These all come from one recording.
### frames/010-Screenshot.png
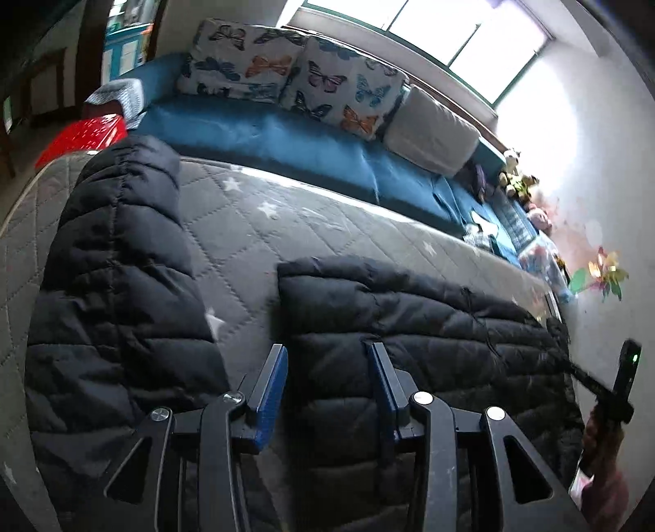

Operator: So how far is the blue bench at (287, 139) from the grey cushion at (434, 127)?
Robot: 94.4 cm.
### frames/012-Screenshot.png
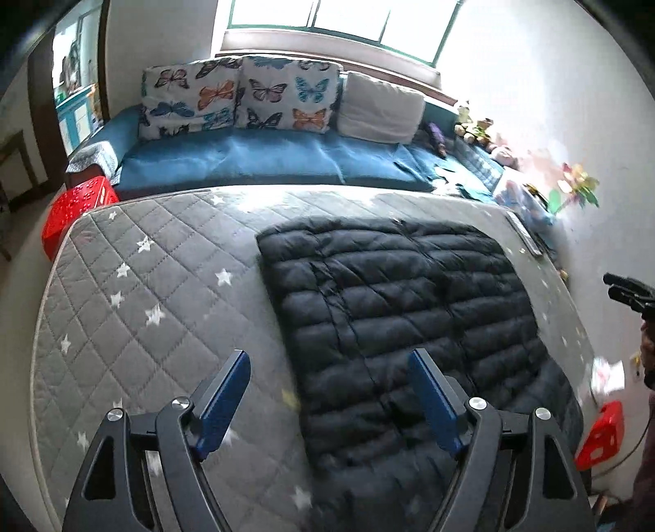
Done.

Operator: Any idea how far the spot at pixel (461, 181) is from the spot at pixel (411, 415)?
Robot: 159.8 cm.
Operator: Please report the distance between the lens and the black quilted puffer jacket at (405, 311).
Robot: 29.2 cm.
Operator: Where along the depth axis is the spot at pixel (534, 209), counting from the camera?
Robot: 112.3 cm.
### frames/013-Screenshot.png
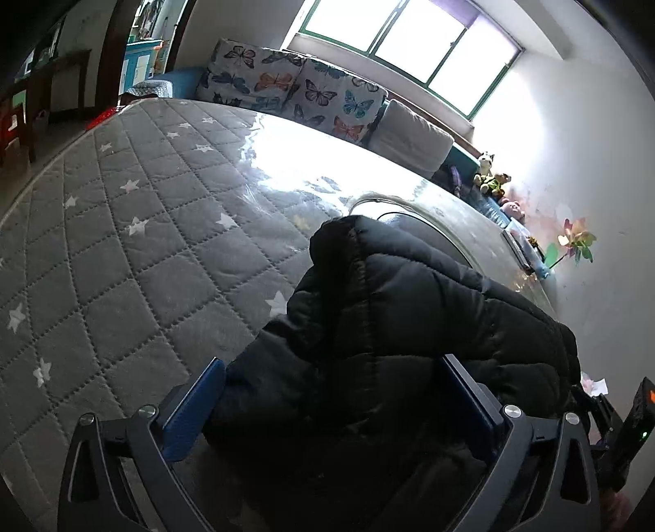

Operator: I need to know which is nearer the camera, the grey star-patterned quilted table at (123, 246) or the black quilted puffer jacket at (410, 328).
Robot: The black quilted puffer jacket.
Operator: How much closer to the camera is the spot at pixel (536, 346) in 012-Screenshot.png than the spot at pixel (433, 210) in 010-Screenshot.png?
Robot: 80.1 cm.
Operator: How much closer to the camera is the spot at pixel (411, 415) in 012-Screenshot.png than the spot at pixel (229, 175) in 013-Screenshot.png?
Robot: 3.8 cm.
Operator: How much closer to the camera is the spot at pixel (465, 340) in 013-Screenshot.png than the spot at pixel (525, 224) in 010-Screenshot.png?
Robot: 122.4 cm.
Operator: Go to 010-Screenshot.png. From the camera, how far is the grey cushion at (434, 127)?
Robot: 121.9 cm.
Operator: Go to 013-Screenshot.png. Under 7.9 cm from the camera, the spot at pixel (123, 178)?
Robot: No.
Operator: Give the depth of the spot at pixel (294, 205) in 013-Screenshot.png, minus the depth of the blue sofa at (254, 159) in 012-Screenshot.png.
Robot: -73.2 cm.
